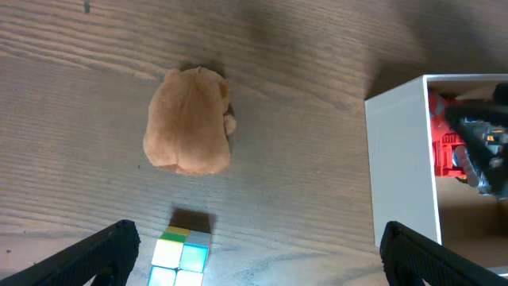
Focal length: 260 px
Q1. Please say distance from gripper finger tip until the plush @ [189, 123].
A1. 152 millimeters

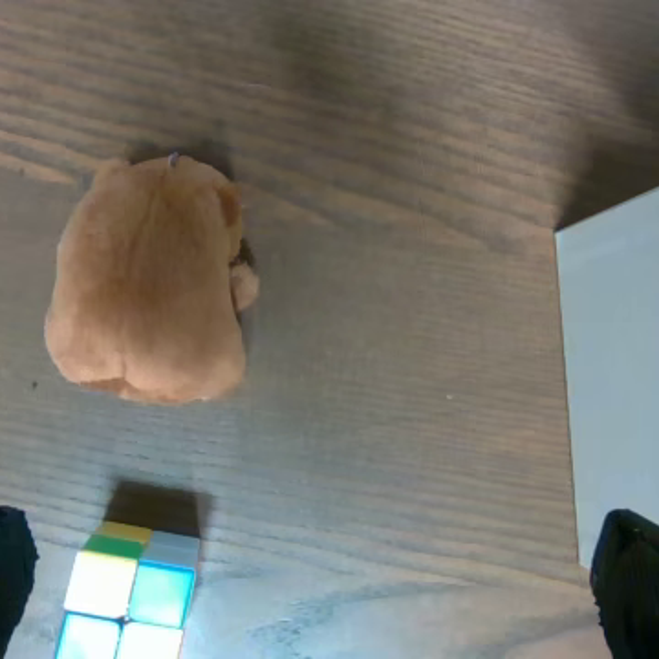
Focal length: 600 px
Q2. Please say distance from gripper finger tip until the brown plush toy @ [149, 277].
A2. 154 millimeters

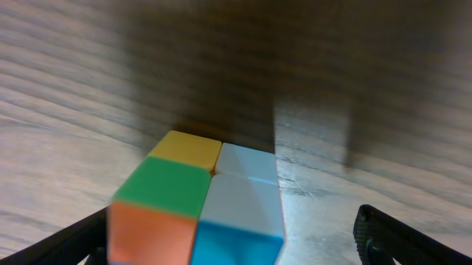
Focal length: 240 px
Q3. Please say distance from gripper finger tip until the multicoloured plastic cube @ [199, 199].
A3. 28 millimeters

